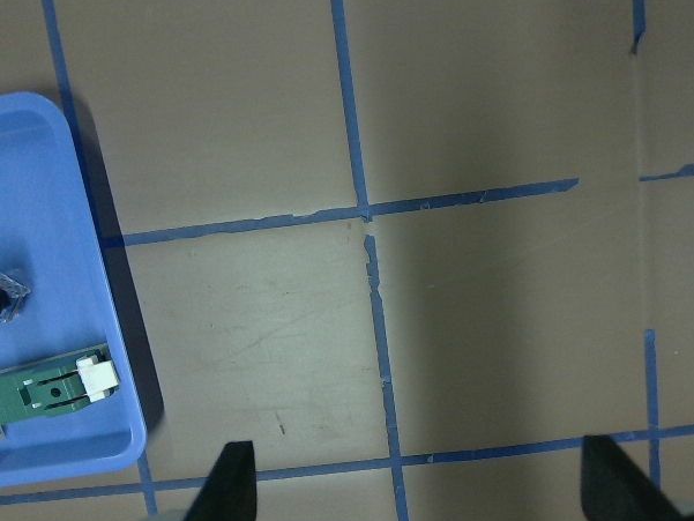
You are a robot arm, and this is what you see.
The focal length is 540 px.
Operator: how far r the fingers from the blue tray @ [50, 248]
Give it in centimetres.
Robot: 44.3 cm.
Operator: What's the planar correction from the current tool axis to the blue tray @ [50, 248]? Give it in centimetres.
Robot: 30.4 cm to the left / 2.9 cm up.
